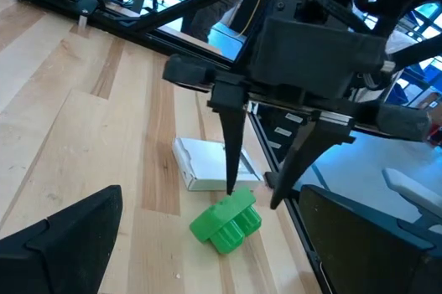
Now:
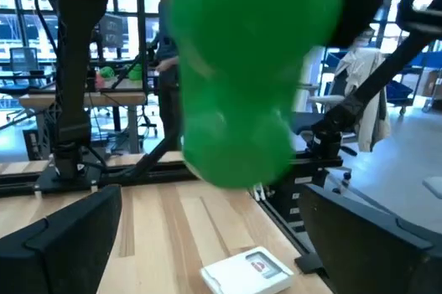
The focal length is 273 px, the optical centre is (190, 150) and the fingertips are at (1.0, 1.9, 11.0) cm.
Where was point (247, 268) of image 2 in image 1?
[221, 156]
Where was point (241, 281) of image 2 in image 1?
[212, 163]
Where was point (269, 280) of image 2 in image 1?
[240, 175]
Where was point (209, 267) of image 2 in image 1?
[185, 139]
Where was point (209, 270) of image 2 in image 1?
[184, 142]
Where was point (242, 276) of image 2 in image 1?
[215, 161]
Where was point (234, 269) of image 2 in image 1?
[209, 152]
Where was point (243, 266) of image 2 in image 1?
[218, 154]
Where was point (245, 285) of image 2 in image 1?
[215, 169]
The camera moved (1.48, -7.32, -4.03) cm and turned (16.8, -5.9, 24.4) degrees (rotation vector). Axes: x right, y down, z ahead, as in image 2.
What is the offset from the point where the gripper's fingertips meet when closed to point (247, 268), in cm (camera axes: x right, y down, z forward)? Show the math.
Match in image 1: (221, 156)
Lens distortion: small
Corrected for the turn = (221, 156) rotated by (-16.8, 5.9, -24.4) degrees = (268, 217)
Disparity in y = 217 - 268 = -51 px
Pixels from centre = 217 - 150 = 67 px
Depth = (focal length * move down - pixels from centre * move ahead) / disparity = (273 * (-7.32) - 67 * (-4.03)) / (-51) = (-1998.36 - (-270.01)) / (-51) = -1728.35 / (-51) = 33.9 cm
Right of the camera = (x - centre x) * depth / focal length = (247 - 190) * 33.9 / 273 = 7.1 cm
Down from the camera = (y - centre y) * depth / focal length = (268 - 150) * 33.9 / 273 = 14.7 cm
Offset = (right, down, depth) - fingertips = (7.1, 14.7, 33.9) - (1.0, 1.9, 11.0) = (6.1, 12.8, 22.9) cm
Between the fingers? no
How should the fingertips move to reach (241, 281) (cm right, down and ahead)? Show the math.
Match in image 1: (212, 163)
Lens distortion: small
Corrected for the turn = (212, 163) rotated by (-16.8, 5.9, -24.4) degrees = (263, 228)
Disparity in y = 228 - 281 = -53 px
Pixels from centre = 228 - 150 = 78 px
Depth = (focal length * move down - pixels from centre * move ahead) / disparity = (273 * (-7.32) - 78 * (-4.03)) / (-53) = (-1998.36 - (-314.34)) / (-53) = -1684.02 / (-53) = 31.8 cm
Right of the camera = (x - centre x) * depth / focal length = (241 - 190) * 31.8 / 273 = 5.9 cm
Down from the camera = (y - centre y) * depth / focal length = (281 - 150) * 31.8 / 273 = 15.3 cm
Offset = (right, down, depth) - fingertips = (5.9, 15.3, 31.8) - (1.0, 1.9, 11.0) = (4.9, 13.4, 20.8) cm
Between the fingers? no
